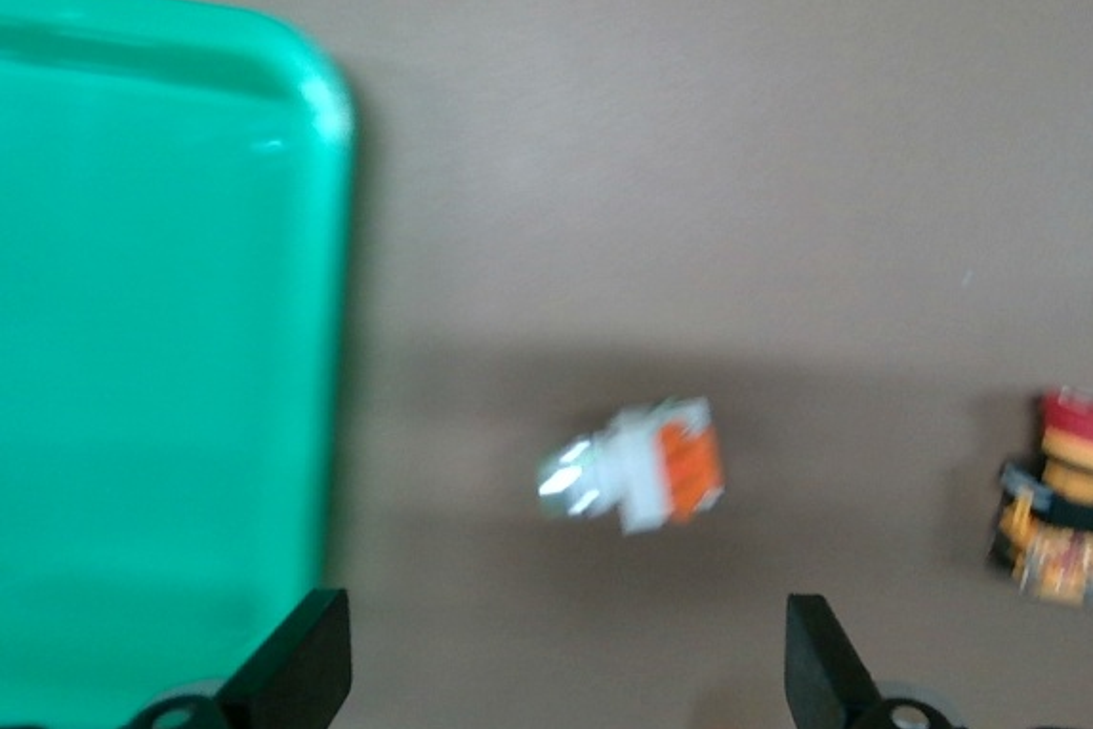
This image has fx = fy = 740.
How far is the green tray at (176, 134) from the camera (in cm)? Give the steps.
Real size ~ 25.9 cm
Edges: (176, 0), (176, 684)
Apparent size = 684 - 0 = 684 px
Depth = focal length * real size / apparent size = 740 * 25.9 / 684 = 28.0 cm
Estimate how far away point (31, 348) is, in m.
0.28
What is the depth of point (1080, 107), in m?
0.28
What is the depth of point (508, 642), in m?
0.31
